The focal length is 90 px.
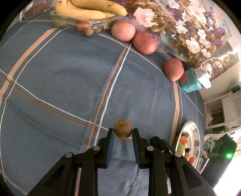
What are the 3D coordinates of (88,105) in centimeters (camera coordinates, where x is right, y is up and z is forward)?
(-5.6, 0.0, 14.6)

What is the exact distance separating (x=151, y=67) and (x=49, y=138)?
29.8cm

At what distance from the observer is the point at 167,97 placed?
0.246 metres

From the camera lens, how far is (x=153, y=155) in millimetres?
65

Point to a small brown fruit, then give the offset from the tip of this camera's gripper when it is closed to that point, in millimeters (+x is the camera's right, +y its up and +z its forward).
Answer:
[123, 130], offset (2, 3, -15)

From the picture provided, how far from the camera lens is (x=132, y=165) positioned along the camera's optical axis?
15.4 centimetres

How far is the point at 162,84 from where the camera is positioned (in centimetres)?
25.0

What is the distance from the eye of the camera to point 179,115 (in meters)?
0.257

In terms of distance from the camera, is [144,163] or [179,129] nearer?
[144,163]

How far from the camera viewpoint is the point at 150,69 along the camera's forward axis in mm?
244

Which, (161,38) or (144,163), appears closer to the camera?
(144,163)

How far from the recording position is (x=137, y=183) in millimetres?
147

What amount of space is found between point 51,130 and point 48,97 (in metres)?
0.052

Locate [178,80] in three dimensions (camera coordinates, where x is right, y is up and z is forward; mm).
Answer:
(247, 111, 336)

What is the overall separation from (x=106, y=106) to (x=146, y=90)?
106mm

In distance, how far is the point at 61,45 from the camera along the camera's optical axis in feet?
0.462

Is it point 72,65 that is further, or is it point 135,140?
point 72,65
